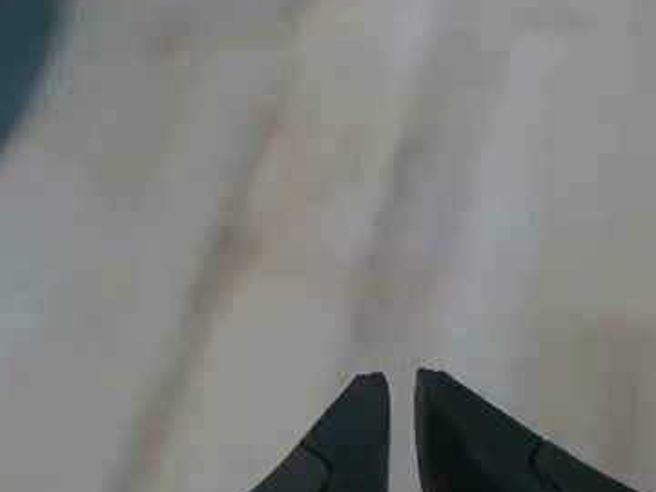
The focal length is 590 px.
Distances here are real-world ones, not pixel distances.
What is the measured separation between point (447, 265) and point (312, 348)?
4.5 centimetres

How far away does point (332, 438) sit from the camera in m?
0.076

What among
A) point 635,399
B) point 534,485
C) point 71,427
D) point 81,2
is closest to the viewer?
point 534,485

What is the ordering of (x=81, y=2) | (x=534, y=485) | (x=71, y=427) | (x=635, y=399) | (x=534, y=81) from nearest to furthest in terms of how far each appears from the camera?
(x=534, y=485) < (x=635, y=399) < (x=71, y=427) < (x=534, y=81) < (x=81, y=2)

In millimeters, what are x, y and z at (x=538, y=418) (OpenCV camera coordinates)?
(52, 43, 143)

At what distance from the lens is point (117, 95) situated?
0.728ft

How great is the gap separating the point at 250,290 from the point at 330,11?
0.112 meters

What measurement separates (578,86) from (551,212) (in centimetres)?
4.7

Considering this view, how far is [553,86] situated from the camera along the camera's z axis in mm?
189

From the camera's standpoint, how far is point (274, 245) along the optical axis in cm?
18.0

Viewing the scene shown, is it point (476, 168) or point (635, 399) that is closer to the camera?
point (635, 399)

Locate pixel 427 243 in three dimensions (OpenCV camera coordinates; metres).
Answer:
(0.029, -0.001, 0.171)

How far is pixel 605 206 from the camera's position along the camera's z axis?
0.546 feet

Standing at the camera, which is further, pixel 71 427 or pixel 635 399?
pixel 71 427

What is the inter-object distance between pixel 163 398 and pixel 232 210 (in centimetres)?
6.1

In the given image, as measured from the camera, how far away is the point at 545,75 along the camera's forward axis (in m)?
0.191

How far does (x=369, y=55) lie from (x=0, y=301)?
147 mm

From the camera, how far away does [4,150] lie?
22.0 centimetres

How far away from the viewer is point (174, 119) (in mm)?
211

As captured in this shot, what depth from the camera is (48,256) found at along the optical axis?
7.65 inches

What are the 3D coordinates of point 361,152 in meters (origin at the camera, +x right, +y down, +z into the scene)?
(0.011, -0.030, 0.190)

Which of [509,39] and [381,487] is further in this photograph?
[509,39]

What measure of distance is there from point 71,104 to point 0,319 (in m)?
0.085
